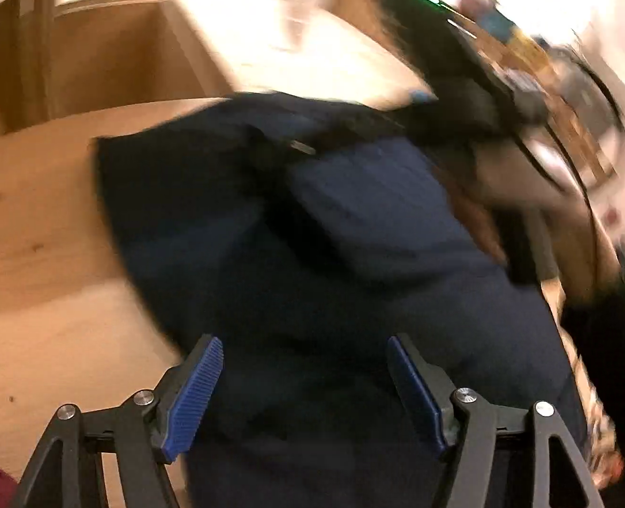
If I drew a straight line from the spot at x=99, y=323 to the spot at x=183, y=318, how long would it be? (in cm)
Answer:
4.8 cm.
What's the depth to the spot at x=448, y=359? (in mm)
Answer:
208 mm.
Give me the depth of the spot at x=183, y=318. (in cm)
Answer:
14.1 cm.
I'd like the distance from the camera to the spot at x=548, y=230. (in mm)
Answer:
116 mm.
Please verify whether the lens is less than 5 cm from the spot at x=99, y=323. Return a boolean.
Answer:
False
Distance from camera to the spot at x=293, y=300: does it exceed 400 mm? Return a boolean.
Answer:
False
